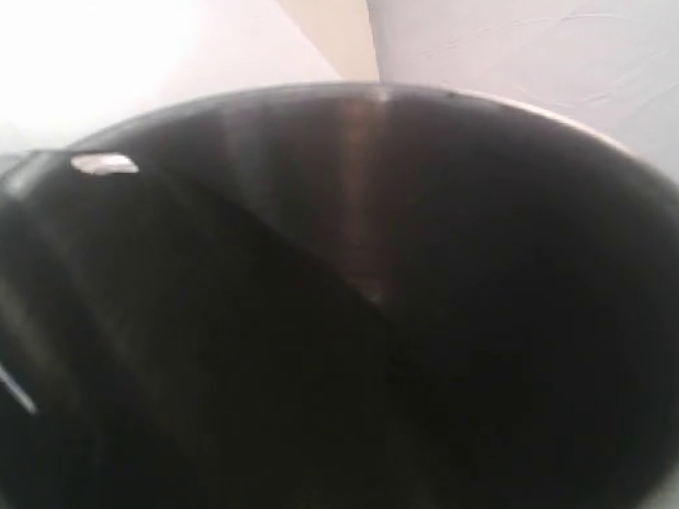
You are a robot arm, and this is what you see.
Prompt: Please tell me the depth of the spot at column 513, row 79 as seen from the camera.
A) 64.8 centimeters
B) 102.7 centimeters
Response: B

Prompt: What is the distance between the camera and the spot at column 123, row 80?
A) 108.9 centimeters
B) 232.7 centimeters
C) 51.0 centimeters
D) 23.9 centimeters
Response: C

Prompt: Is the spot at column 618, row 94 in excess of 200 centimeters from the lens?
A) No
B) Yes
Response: A

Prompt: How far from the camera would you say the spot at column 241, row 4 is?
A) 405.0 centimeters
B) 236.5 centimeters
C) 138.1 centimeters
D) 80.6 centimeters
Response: D

